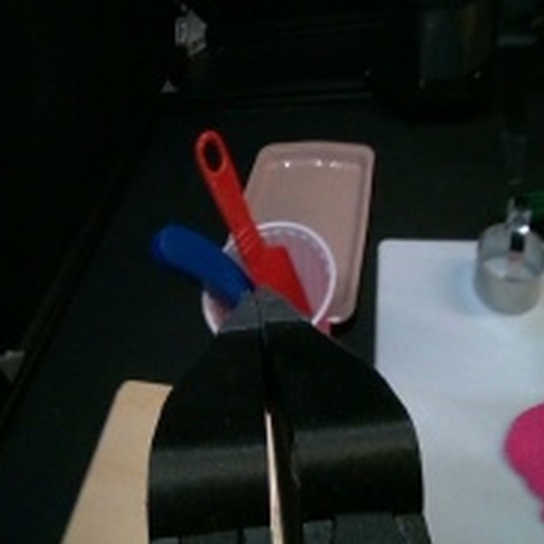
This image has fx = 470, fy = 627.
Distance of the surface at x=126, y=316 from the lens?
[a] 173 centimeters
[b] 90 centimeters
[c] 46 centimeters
c
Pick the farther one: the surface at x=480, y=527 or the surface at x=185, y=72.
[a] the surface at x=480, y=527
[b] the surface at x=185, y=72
b
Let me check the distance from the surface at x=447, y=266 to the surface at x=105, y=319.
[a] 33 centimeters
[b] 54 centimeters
a
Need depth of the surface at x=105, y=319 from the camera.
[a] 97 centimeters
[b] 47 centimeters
b
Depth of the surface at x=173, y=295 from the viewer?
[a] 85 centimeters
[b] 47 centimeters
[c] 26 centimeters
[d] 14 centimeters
b
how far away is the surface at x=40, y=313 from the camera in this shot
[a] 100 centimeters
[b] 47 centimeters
b
